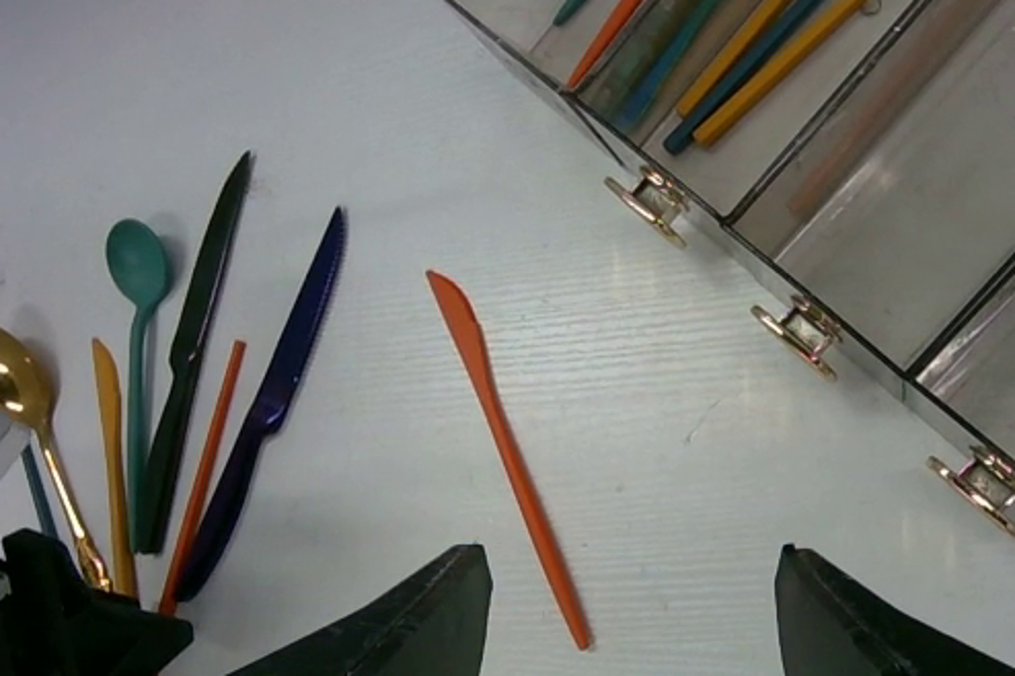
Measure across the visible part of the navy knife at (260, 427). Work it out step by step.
Actual size ≈ 20.6 cm
Endpoints: (186, 601), (347, 227)
Size in pixels = √((347 - 186)² + (601 - 227)²) = 407 px
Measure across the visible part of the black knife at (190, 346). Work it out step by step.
Actual size ≈ 20.5 cm
Endpoints: (142, 552), (232, 170)
Size in pixels = √((232 - 142)² + (552 - 170)²) = 392 px
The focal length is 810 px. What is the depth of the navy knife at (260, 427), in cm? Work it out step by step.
Distance = focal length · actual size / size in pixels = 810 · 20.6 / 407 = 41.0 cm
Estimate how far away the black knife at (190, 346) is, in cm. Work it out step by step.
Distance = focal length · actual size / size in pixels = 810 · 20.5 / 392 = 42.4 cm
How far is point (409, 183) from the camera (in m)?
0.388
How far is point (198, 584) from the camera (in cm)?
40.7
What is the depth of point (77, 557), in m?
0.437
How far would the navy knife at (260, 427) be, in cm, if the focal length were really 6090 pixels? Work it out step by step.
Distance = focal length · actual size / size in pixels = 6090 · 20.6 / 407 = 308.2 cm
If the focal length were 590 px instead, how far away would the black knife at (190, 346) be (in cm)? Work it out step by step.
Distance = focal length · actual size / size in pixels = 590 · 20.5 / 392 = 30.9 cm
